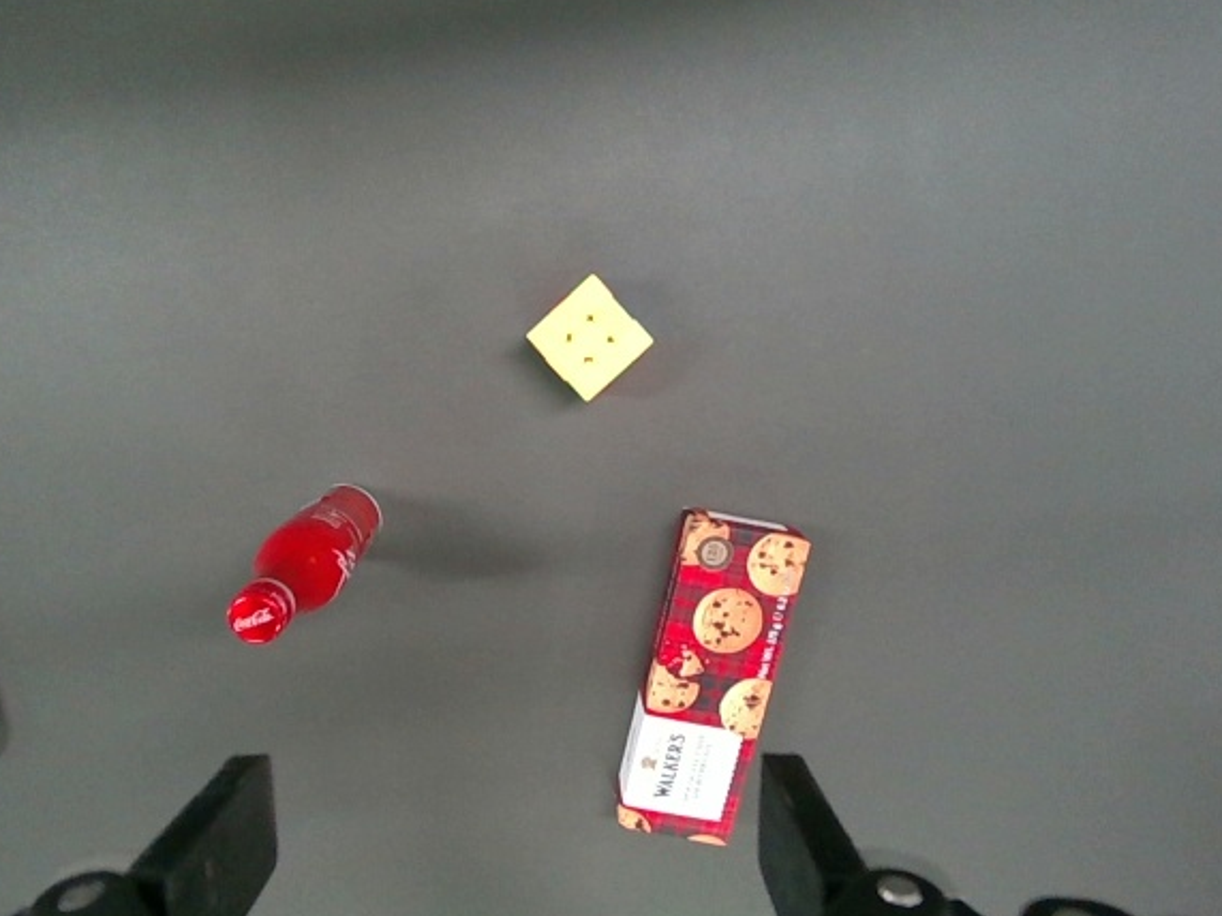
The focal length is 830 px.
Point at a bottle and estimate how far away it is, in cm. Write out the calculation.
Location: (304, 561)
Edge pixels: (272, 534), (334, 596)
Apparent span = sqrt((334 - 272)^2 + (596 - 534)^2) = 88 px
Physical span: about 5.1 cm
Depth = focal length * physical span / apparent span = 830 * 5.1 / 88 = 48.1 cm
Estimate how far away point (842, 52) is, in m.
0.523
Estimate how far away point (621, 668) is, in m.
0.615
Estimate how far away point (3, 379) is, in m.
0.559
